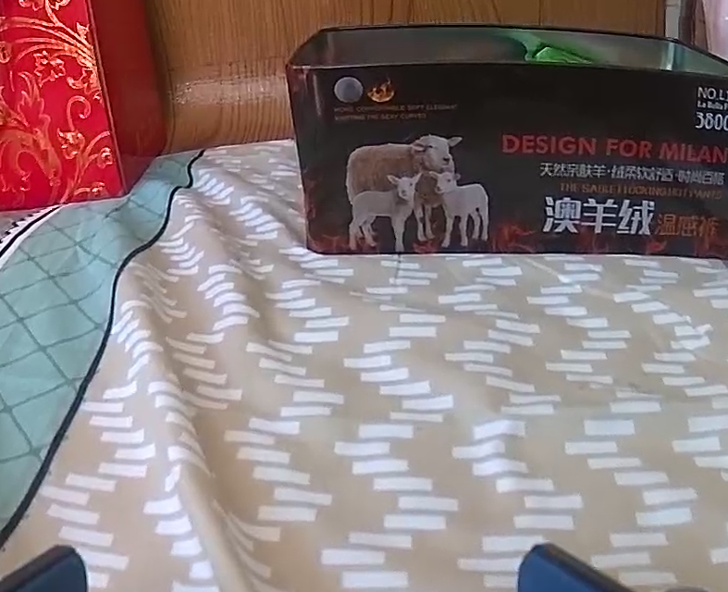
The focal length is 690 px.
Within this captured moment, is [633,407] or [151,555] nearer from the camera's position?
[151,555]

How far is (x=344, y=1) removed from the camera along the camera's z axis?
42.9 cm

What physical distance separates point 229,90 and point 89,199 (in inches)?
5.26

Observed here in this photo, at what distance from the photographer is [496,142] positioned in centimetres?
26.4

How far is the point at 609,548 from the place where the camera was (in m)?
0.15

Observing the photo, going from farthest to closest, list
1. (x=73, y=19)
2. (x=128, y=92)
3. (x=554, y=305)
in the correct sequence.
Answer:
1. (x=128, y=92)
2. (x=73, y=19)
3. (x=554, y=305)

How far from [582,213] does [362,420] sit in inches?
5.45

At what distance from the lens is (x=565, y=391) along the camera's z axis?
204 mm

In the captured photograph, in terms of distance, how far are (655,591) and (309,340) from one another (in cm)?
14.0

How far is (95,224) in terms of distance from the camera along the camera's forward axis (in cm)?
33.1

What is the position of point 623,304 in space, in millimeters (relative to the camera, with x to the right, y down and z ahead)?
(97, 1, 244)

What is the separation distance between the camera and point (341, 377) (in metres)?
0.22

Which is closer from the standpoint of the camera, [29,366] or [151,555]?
[151,555]

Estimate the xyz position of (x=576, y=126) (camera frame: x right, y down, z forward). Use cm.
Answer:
(8.4, -6.8, 25.8)

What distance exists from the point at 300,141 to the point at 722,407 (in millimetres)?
186

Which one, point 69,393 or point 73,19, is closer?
point 69,393

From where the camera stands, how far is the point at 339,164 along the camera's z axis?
272mm

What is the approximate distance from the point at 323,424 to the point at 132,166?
0.26 meters

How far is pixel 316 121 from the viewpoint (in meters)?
0.27

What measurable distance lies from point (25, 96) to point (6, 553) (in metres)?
0.28

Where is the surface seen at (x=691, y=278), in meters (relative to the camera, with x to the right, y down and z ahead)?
(0.133, -0.010, 0.257)

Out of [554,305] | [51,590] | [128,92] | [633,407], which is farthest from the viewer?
[128,92]

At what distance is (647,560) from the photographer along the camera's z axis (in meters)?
0.15
